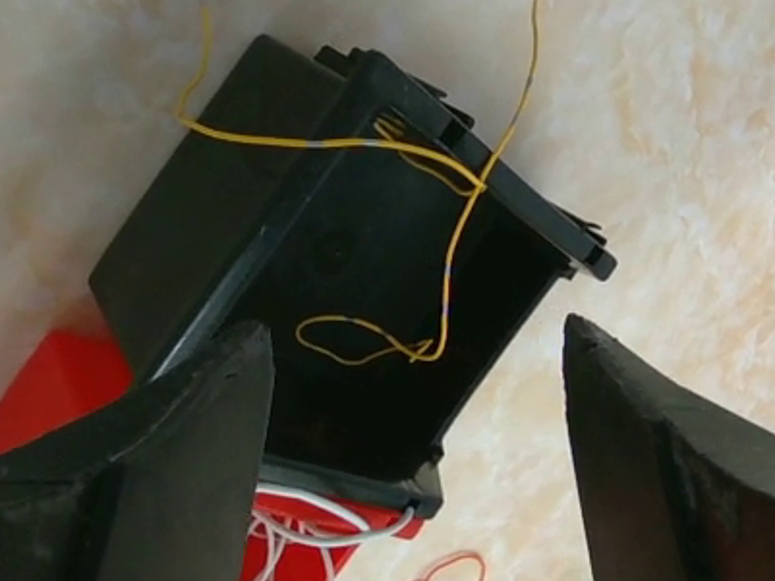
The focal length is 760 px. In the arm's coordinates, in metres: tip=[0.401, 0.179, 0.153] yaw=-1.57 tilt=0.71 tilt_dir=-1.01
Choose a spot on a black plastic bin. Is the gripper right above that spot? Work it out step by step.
Black plastic bin: at (275, 236)
Going straight down, the gripper lands at: (247, 189)
Error right in the image ≈ -0.004 m
Error up in the image ≈ -0.002 m
Image right, in the arm's axes = (cos(yaw), sin(yaw)) = (cos(-1.57), sin(-1.57)) = (0.001, -1.000)
Image up, in the arm's axes = (-sin(yaw), cos(yaw)) = (1.000, 0.001)
Move = error right × image right + error up × image up = -0.004 × (0.001, -1.000) + (-0.002) × (1.000, 0.001) = (-0.002, 0.004) m
Goal = tip + move = (0.401, 0.179) + (-0.002, 0.004) = (0.399, 0.183) m
Distance to move = √((-0.002)² + 0.004²) = 0.004 m
Lined up (within 0.02 m)? 0.004 < 0.02, so yes
